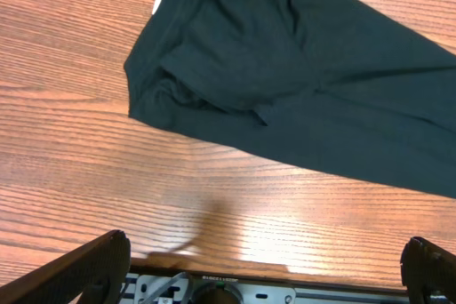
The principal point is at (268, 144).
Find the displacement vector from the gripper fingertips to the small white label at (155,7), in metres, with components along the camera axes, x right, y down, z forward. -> [-0.135, -0.199, 0.251]
